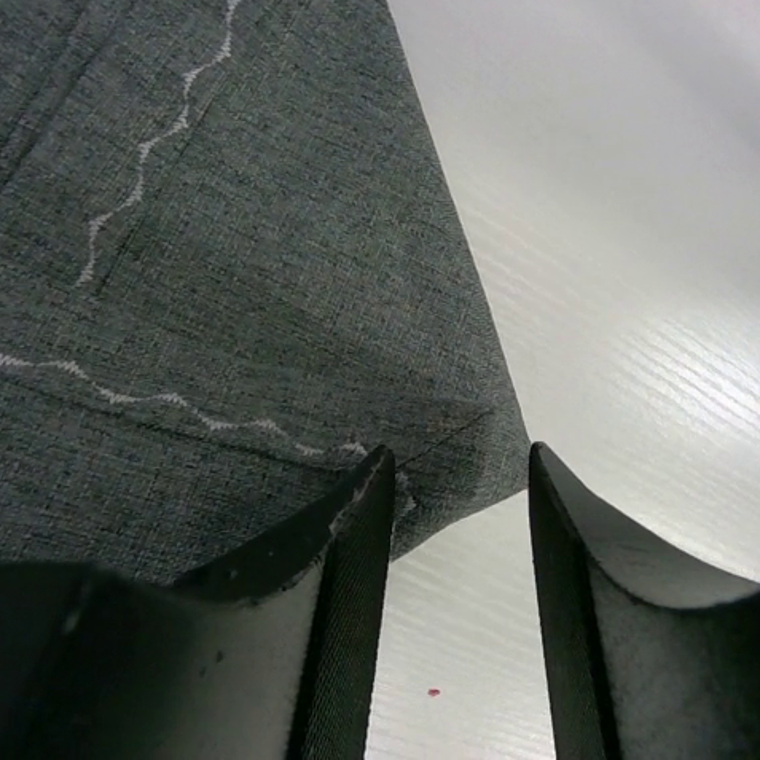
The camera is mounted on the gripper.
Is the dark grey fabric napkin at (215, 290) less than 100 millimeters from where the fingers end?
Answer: yes
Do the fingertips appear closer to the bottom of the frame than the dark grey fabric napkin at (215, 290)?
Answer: yes
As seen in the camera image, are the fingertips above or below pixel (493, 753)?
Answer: above
